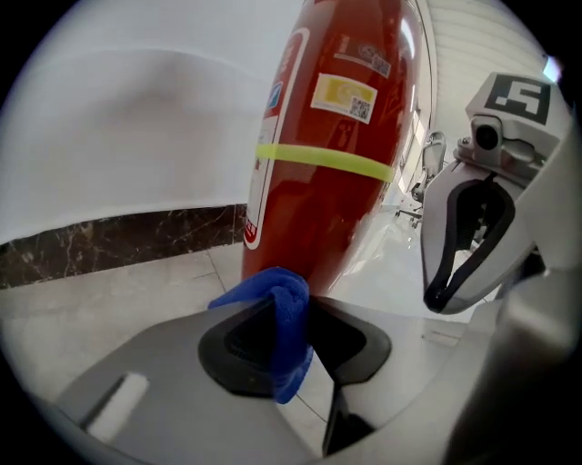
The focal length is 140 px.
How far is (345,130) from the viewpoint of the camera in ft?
0.201

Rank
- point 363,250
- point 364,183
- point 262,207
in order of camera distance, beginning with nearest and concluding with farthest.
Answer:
point 364,183, point 262,207, point 363,250

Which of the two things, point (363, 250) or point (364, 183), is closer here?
point (364, 183)

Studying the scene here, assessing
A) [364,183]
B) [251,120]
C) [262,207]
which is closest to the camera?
[364,183]

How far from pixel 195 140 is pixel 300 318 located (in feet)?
0.845

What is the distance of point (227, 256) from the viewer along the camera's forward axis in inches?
10.09

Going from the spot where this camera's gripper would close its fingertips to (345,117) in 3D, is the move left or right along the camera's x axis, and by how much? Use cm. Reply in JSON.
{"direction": "right", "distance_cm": 2.1}

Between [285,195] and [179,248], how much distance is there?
0.240 m

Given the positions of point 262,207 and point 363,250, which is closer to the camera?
point 262,207

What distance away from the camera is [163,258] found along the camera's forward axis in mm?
193

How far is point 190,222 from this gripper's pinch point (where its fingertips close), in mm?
215

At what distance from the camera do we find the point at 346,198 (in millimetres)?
79

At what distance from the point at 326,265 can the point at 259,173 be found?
0.280ft

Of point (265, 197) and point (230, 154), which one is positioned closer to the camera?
point (265, 197)

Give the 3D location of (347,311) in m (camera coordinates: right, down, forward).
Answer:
(0.033, 0.047, 0.069)

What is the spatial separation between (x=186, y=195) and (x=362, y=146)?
240mm

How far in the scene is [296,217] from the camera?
0.088m

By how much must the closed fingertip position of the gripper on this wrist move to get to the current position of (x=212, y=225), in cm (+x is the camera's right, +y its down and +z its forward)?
(-15.4, -6.3, 12.9)

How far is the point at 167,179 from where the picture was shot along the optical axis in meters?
0.156

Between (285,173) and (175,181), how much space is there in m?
0.195

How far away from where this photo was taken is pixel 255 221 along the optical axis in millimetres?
106

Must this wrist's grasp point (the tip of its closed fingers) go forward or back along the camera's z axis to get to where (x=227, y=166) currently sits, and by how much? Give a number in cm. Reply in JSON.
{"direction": "forward", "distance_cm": 10.3}

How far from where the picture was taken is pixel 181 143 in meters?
0.147

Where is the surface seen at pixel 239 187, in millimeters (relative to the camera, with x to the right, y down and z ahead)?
(-95, -82, 246)

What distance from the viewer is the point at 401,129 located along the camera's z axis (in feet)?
0.206

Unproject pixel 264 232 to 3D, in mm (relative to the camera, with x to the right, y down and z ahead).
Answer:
(-19, 1, 102)

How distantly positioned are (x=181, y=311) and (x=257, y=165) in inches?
7.96
